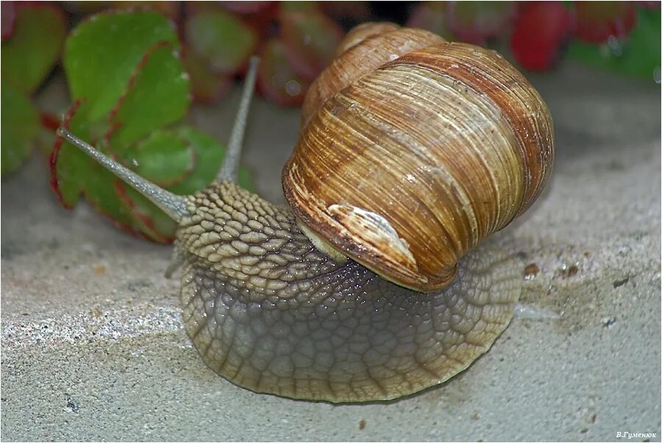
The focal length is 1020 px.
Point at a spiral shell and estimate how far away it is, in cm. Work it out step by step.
Location: (417, 151)
Edge pixels: (300, 220), (529, 85)
Span in pixels = √((529 − 300)² + (220 − 85)²) = 266 px
Real span ≈ 3.6 cm
Depth = focal length × real span ÷ span in pixels = 1020 × 3.6 ÷ 266 = 13.8 cm
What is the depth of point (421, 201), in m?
0.14
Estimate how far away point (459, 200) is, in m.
0.14
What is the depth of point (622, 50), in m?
0.19
